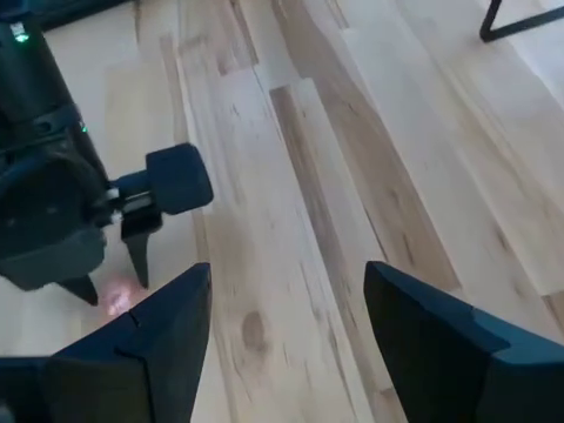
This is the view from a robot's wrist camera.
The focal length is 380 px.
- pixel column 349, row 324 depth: 275 mm
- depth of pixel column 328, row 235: 305 mm
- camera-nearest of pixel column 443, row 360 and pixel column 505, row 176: pixel column 443, row 360
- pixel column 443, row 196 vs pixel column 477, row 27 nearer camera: pixel column 443, row 196
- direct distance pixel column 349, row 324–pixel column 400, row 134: 168 mm
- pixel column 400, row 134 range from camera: 334 mm
